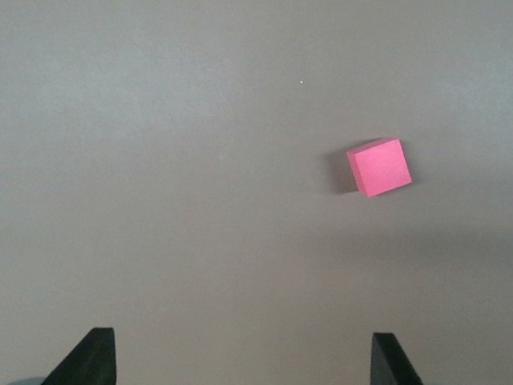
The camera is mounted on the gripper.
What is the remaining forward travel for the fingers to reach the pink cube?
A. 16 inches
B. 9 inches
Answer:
A
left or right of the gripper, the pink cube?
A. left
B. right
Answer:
B
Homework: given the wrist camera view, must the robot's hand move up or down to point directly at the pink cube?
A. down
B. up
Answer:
B
